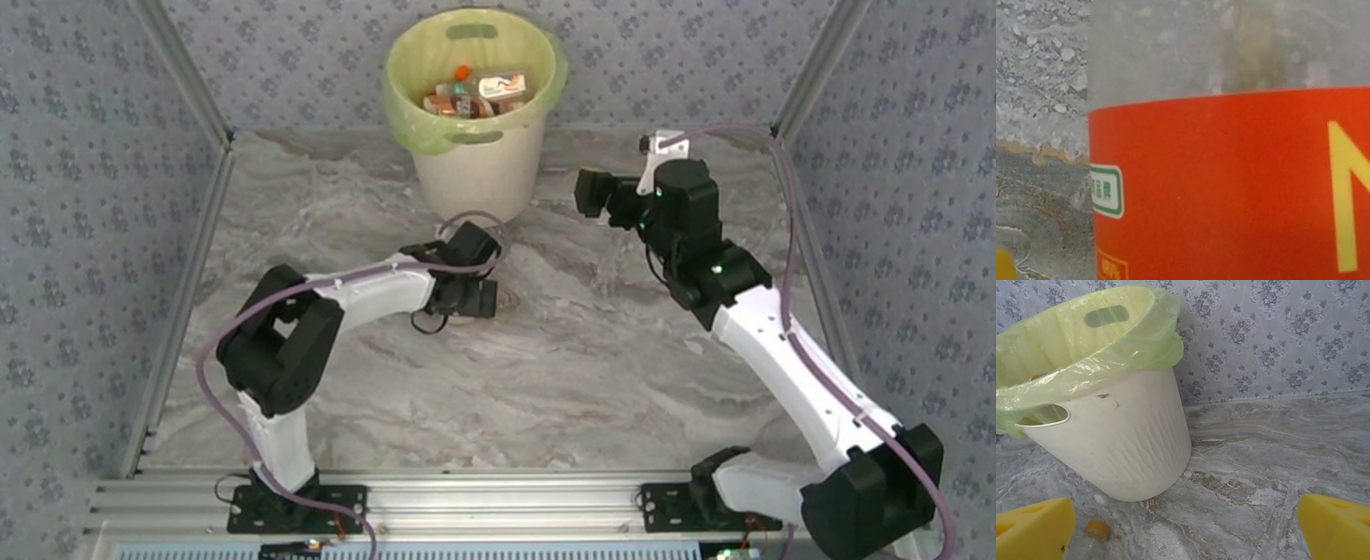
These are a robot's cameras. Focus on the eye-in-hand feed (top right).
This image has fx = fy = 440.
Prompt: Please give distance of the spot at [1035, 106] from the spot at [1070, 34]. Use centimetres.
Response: approx. 2.0 cm

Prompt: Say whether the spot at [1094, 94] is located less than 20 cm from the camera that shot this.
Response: yes

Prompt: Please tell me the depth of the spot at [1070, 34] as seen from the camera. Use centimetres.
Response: approx. 11.0 cm

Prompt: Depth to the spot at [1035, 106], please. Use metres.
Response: approx. 0.113 m

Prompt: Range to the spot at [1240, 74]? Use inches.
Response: approx. 4.1 in

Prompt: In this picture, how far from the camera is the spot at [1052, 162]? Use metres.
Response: approx. 0.114 m

